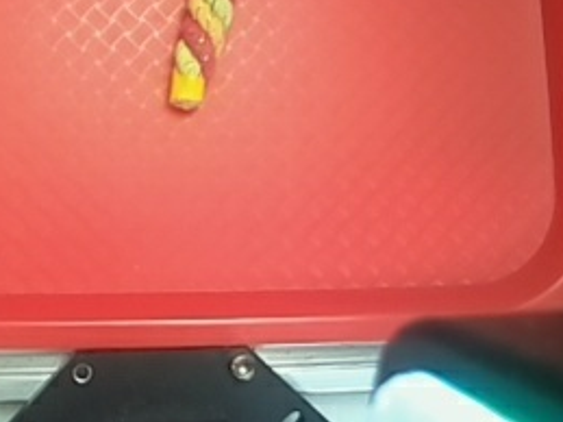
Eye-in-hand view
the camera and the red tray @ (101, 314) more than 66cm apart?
no
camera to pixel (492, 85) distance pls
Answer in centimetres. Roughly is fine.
32cm from the camera.
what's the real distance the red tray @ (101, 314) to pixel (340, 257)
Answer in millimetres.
Approximately 98mm.
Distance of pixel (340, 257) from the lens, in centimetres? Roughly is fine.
Roughly 30cm from the viewpoint.
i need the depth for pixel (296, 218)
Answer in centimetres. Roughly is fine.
30cm from the camera.
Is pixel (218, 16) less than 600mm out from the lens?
yes
